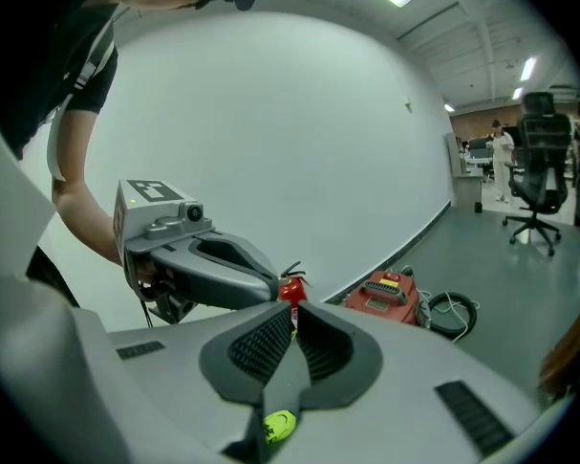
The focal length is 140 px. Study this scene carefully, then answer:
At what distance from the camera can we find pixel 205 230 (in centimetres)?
15.2

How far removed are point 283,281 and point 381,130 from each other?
45.77 inches

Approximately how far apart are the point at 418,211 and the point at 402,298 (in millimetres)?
1216

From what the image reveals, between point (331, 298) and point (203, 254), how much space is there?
916 mm

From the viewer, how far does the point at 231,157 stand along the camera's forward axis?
21.83 inches

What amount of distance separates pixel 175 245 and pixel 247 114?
0.704m

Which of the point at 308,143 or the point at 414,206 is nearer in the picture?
the point at 308,143

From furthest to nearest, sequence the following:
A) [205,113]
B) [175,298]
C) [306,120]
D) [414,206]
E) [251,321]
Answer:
[414,206]
[306,120]
[205,113]
[175,298]
[251,321]

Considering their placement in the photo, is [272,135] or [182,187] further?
[272,135]

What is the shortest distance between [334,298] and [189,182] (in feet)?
3.335

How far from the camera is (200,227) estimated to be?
0.144 metres

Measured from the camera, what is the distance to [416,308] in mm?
306

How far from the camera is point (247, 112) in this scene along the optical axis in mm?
532

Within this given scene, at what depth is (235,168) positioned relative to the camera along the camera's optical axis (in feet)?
1.864

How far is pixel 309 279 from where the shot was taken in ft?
2.545

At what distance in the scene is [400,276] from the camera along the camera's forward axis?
419 mm

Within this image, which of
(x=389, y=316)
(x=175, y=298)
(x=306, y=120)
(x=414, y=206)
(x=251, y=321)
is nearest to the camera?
(x=251, y=321)

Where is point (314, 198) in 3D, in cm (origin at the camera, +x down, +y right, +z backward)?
(-16.9, 12.5, -70.4)

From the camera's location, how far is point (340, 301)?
87.8 cm

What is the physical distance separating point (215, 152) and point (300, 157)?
1.277ft

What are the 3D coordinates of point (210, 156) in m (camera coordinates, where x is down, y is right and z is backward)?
(-0.322, -0.339, -0.526)

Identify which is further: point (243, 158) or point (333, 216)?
point (333, 216)

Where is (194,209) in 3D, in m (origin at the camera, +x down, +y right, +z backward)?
(-0.024, -0.103, -0.137)
